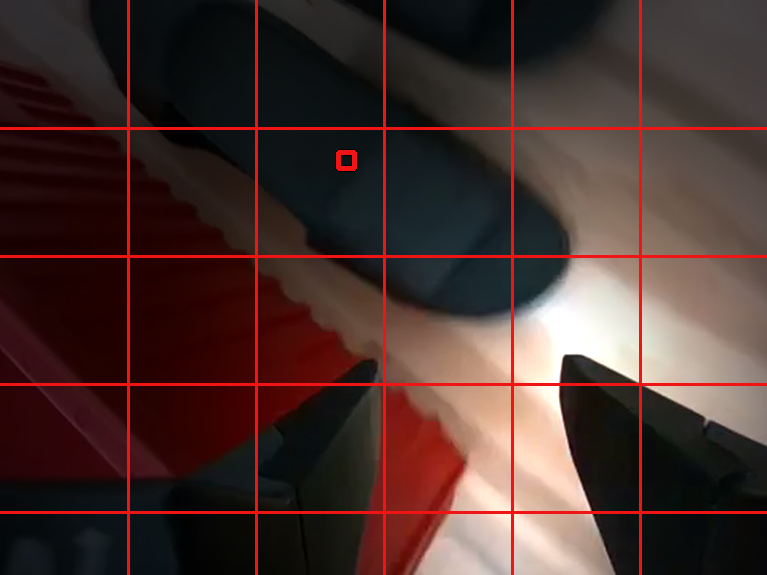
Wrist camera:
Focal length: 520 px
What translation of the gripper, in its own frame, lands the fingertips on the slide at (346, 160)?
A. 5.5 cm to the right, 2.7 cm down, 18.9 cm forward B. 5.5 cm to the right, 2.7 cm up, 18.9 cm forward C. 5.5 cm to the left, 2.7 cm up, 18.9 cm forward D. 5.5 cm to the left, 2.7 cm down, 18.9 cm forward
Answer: C
